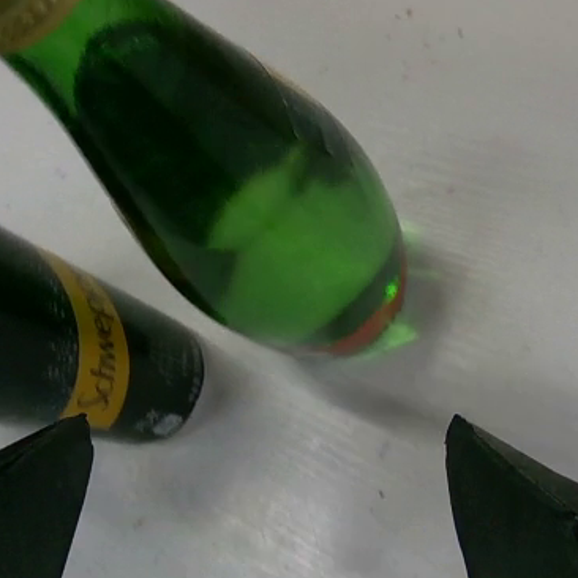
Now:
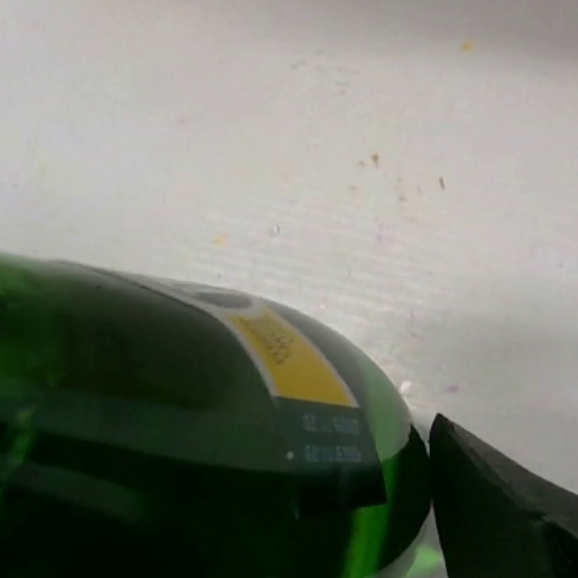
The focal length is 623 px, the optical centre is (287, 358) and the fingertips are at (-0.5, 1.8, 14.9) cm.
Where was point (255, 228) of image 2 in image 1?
[308, 67]
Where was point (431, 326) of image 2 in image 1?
[440, 147]
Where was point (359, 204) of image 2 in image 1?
[391, 49]
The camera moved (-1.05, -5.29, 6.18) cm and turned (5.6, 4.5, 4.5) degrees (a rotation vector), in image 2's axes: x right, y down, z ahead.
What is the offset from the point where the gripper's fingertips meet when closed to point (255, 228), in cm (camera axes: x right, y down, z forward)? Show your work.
In image 1: (308, 67)
Lens distortion: small
Corrected for the turn = (308, 67) rotated by (-5.6, -4.5, -4.5) degrees = (239, 139)
Disparity in y = 139 - 228 = -89 px
Pixels from centre = 139 - 358 = -219 px
Depth = (focal length * move down - pixels from centre * move ahead) / disparity = (623 * (-5.29) - (-219) * 6.18) / (-89) = (-3295.67 - (-1353.42)) / (-89) = -1942.25 / (-89) = 21.8 cm
Right of the camera = (x - centre x) * depth / focal length = (255 - 287) * 21.8 / 623 = -1.1 cm
Down from the camera = (y - centre y) * depth / focal length = (228 - 358) * 21.8 / 623 = -4.5 cm
Offset = (right, down, depth) - fingertips = (-1.1, -4.5, 21.8) - (-0.5, 1.8, 14.9) = (-0.6, -6.3, 6.9) cm
If I closed now, would that point be between the fingertips? no
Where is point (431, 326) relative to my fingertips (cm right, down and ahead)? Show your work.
In image 1: (440, 147)
Lens distortion: small
Corrected for the turn = (440, 147) rotated by (-5.6, -4.5, -4.5) degrees = (372, 207)
Disparity in y = 207 - 326 = -119 px
Pixels from centre = 207 - 358 = -151 px
Depth = (focal length * move down - pixels from centre * move ahead) / disparity = (623 * (-5.29) - (-151) * 6.18) / (-119) = (-3295.67 - (-933.18)) / (-119) = -2362.49 / (-119) = 19.9 cm
Right of the camera = (x - centre x) * depth / focal length = (431 - 287) * 19.9 / 623 = 4.6 cm
Down from the camera = (y - centre y) * depth / focal length = (326 - 358) * 19.9 / 623 = -1.0 cm
Offset = (right, down, depth) - fingertips = (4.6, -1.0, 19.9) - (-0.5, 1.8, 14.9) = (5.1, -2.8, 5.0) cm
If I closed now, would that point be between the fingertips? no
